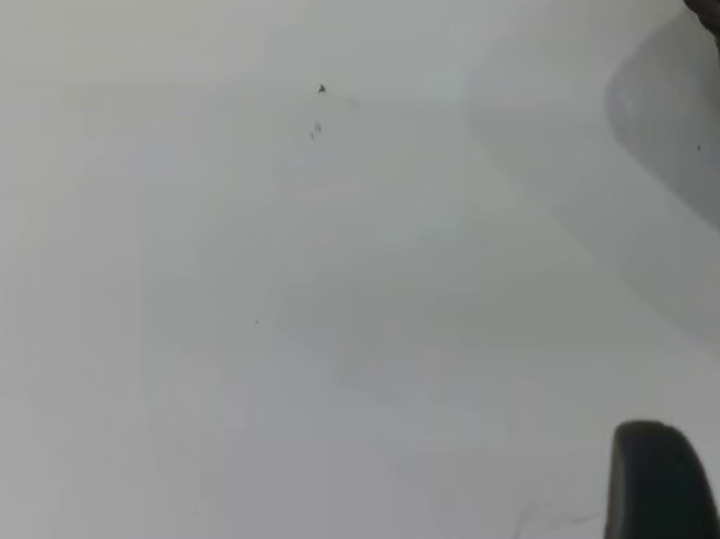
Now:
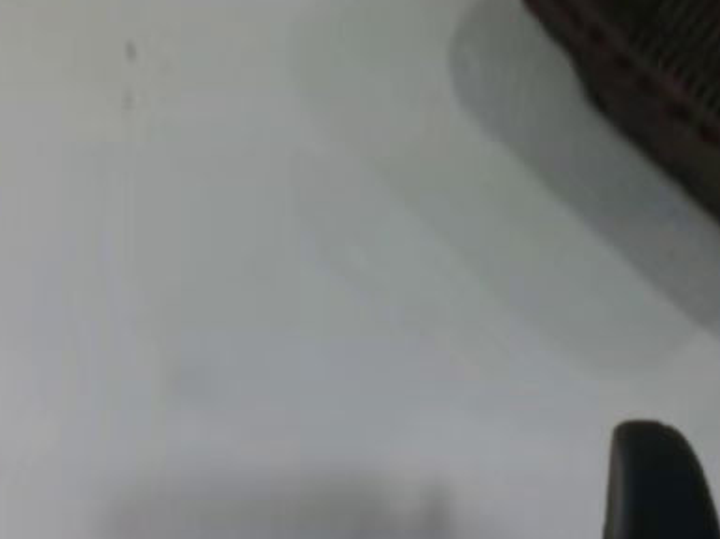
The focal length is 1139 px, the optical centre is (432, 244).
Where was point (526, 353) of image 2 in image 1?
[678, 358]
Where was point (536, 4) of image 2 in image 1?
[696, 2]
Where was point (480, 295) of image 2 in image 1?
[632, 303]
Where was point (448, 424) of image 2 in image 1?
[599, 418]
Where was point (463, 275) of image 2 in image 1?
[616, 284]
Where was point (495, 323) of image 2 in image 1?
[646, 329]
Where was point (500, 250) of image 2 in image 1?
[652, 265]
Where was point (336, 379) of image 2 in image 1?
[491, 369]
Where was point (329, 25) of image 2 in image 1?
[496, 70]
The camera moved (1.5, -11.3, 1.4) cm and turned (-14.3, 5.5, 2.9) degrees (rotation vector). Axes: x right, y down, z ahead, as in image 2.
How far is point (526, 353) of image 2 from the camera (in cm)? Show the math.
Same point in image 1: (678, 358)
Lens distortion: small
Without the rotation = (678, 358) rotated by (14.3, -5.5, -2.9) degrees = (565, 63)
Parallax in y = 63 - 353 = -290 px
Pixels from centre = 63 - 244 = -181 px
Depth = (focal length × move down - pixels from centre × move ahead) / parallax = (1139 × (-11.3) - (-181) × 1.4) / (-290) = (-12870.7 - (-253.4)) / (-290) = -12617.3 / (-290) = 43.5 cm
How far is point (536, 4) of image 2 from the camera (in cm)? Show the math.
Same point in image 1: (696, 2)
Lens distortion: small
Without the rotation = (696, 2) rotated by (14.3, -5.5, -2.9) degrees = (580, -323)
Parallax in y = -323 - 4 = -327 px
Pixels from centre = -323 - 244 = -567 px
Depth = (focal length × move down - pixels from centre × move ahead) / parallax = (1139 × (-11.3) - (-567) × 1.4) / (-327) = (-12870.7 - (-793.8)) / (-327) = -12076.9 / (-327) = 36.9 cm
